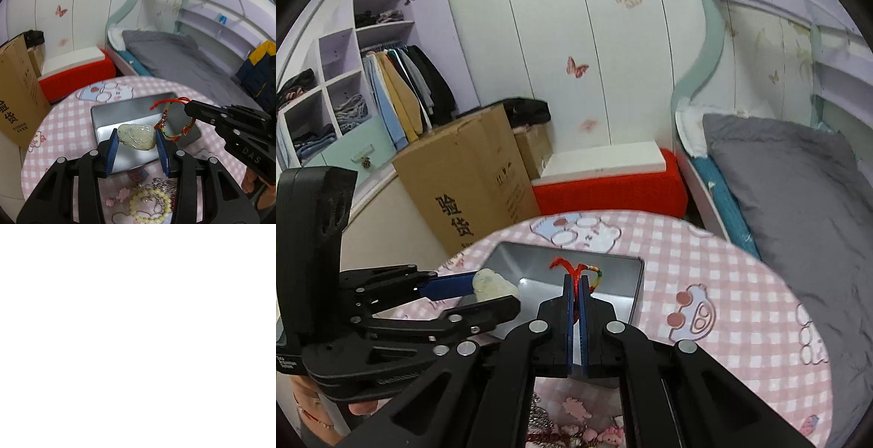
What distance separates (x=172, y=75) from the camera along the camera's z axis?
722 mm

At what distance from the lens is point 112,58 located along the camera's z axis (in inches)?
42.57

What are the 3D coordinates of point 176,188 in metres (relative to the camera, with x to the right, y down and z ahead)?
(0.064, 0.131, 0.153)

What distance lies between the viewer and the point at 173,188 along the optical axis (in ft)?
0.50

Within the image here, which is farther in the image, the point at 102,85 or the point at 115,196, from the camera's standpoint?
the point at 102,85

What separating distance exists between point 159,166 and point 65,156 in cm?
16.0

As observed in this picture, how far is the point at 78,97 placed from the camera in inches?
9.06

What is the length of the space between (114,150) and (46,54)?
1299 millimetres

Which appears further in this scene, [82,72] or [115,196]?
[82,72]

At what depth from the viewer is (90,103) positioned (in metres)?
0.23

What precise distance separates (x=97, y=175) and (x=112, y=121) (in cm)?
13.5

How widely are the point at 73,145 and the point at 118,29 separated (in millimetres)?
1251

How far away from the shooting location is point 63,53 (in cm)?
90.6

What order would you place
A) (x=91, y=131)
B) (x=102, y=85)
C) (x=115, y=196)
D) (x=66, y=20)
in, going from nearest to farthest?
(x=115, y=196) < (x=91, y=131) < (x=102, y=85) < (x=66, y=20)

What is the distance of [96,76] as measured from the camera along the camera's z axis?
1.01 metres

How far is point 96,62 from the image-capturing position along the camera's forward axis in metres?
0.92

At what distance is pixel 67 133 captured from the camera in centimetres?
17.9

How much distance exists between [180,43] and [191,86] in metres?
0.77

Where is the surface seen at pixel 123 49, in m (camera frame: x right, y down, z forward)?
(-0.139, -0.593, 0.960)

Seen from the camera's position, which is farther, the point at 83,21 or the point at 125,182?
the point at 83,21

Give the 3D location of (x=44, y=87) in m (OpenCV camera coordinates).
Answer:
(-0.808, -0.188, 0.710)

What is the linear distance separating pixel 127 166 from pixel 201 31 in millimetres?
1727

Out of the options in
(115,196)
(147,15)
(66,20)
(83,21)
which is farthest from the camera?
(147,15)
